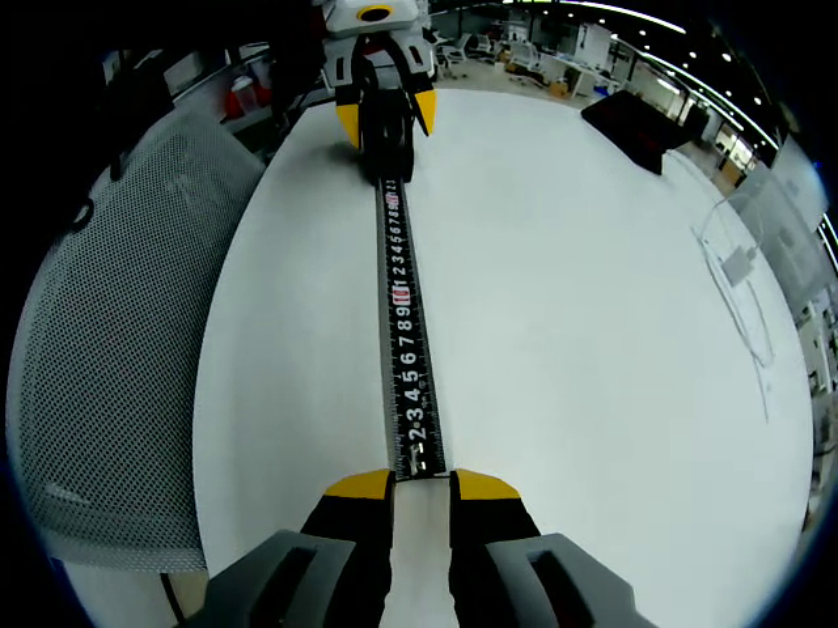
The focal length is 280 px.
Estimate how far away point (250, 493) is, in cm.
12.1
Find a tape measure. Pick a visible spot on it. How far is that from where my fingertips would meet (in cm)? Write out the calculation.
Where the fingertips would meet: at (430, 457), depth ≈ 12.5 cm
Tape measure: at (411, 408), depth ≈ 13.8 cm
Ahead = object depth − fingertip depth = 13.8 − 12.5 = 1.3 cm
Right of the fingertips ≈ -0.9 cm
Down from the fingertips ≈ -2.2 cm
Straight-line distance = √(ahead² + right² + down²) = √(1.3² + (-0.9)² + (-2.2)²) = 2.7 cm
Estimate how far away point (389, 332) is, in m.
0.161
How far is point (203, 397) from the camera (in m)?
0.144
